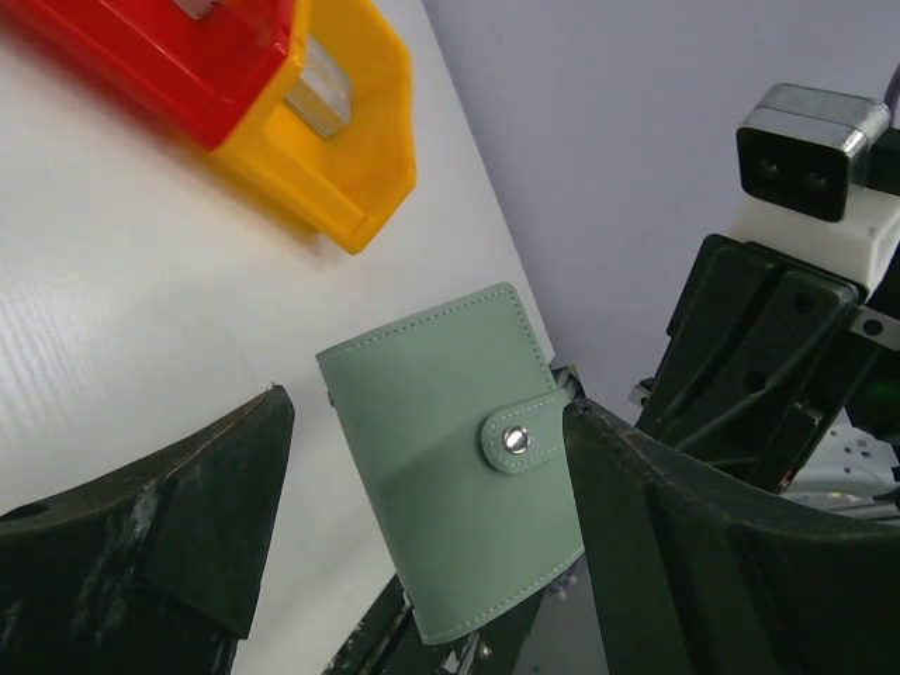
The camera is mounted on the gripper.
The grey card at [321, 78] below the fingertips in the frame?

No.

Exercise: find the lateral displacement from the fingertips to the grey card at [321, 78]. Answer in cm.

Just about 9.3cm left.

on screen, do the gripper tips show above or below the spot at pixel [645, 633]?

The gripper tips appear above the spot at pixel [645, 633] in the image.

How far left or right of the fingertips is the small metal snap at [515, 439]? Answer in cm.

2.7cm right, approximately.

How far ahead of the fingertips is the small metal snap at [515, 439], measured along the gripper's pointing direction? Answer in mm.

That'd be 13mm.

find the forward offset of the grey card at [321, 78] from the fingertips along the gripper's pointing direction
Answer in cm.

Close to 33.7cm.

